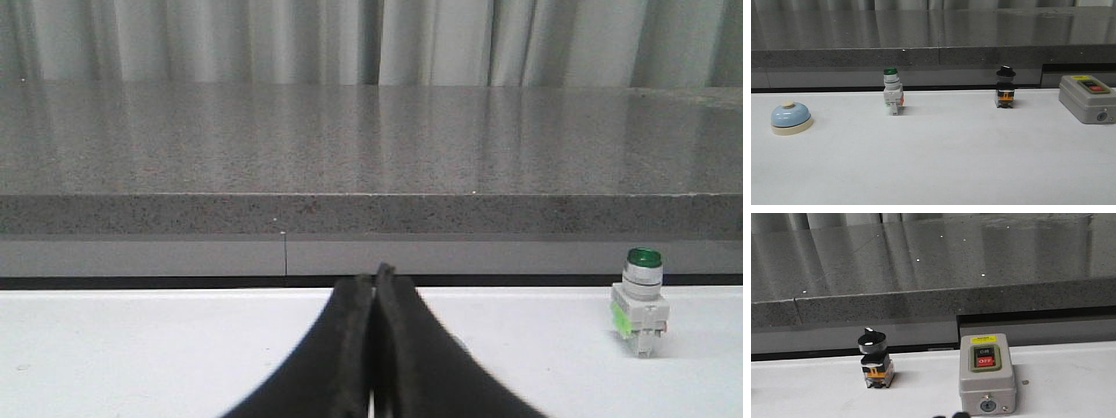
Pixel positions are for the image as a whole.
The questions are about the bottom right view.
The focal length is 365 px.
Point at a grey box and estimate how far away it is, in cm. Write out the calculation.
Position in the image: (986, 376)
Edge pixels: (959, 376), (1014, 373)
Span in the image = √((1014 - 959)² + (376 - 373)²) = 55 px
True span ≈ 5.7 cm
Depth = focal length × true span / span in the image = 365 × 5.7 / 55 = 37.8 cm
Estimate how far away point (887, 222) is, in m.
1.053
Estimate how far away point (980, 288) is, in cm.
47.7
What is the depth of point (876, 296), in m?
0.496
